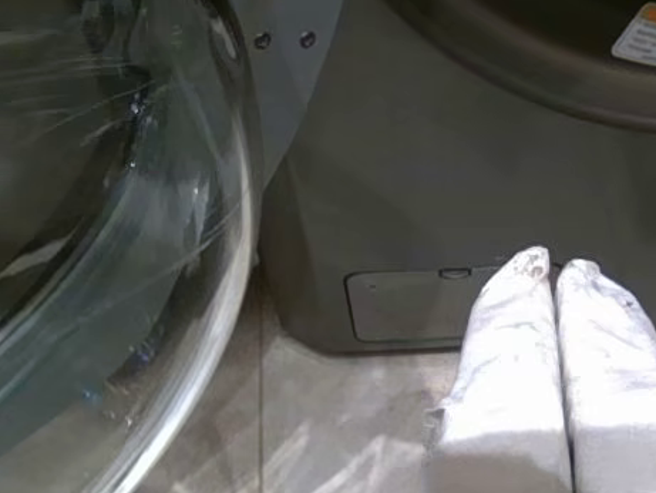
Prompt: The surface at (350, 485) vs the surface at (649, 84): is the first one nearer the camera?
a) No
b) Yes
Response: a

Prompt: What distance separates the surface at (494, 127) from the camera?
a) 0.555 m
b) 0.949 m
c) 1.623 m
d) 0.324 m
Response: a

Prompt: How far from the camera would you say the surface at (503, 204) is?
a) 1.290 m
b) 0.619 m
Response: b

Prompt: Estimate depth: the surface at (384, 61).
a) 0.055 m
b) 0.115 m
c) 0.242 m
d) 0.508 m
Response: d

